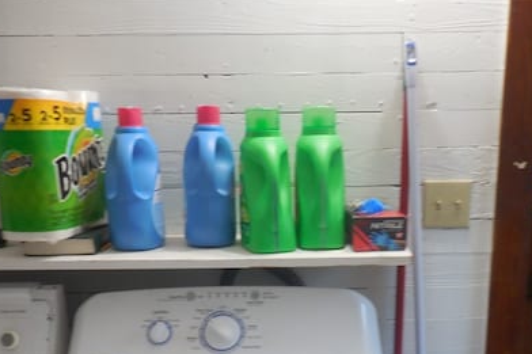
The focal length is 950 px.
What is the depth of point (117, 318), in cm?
180.8
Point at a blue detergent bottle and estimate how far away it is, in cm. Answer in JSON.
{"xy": [133, 186], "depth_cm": 173.1}
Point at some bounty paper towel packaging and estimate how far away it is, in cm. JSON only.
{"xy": [46, 162], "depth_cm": 166.7}
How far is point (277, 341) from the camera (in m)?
1.797
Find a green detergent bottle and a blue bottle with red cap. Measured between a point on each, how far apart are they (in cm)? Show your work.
Green detergent bottle: pixel (265, 186), depth ≈ 172.2 cm
Blue bottle with red cap: pixel (209, 182), depth ≈ 174.2 cm
Gap across the image ≈ 10.4 cm
Depth gap = 174.2 − 172.2 = 2.0 cm
Total distance = √(gap across the image² + depth gap²) = √(10.4² + 2.0²) = 10.6 cm
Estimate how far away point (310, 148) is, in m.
1.734
